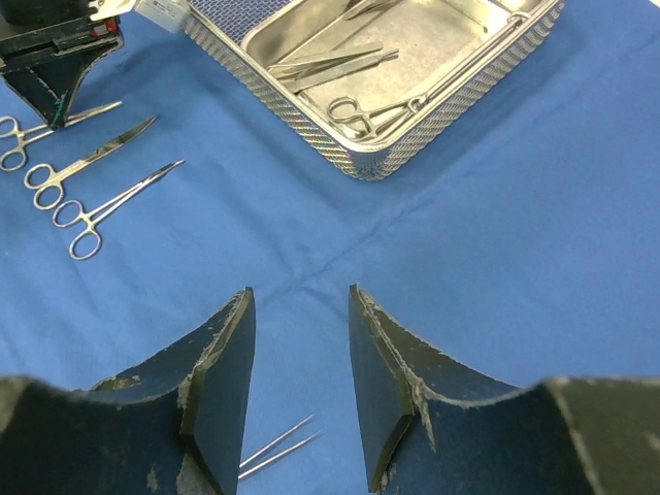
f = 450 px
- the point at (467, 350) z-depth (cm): 32.1
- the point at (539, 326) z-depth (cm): 32.5
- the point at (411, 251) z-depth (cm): 35.1
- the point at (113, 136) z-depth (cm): 41.1
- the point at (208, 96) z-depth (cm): 41.8
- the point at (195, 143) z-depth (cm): 40.0
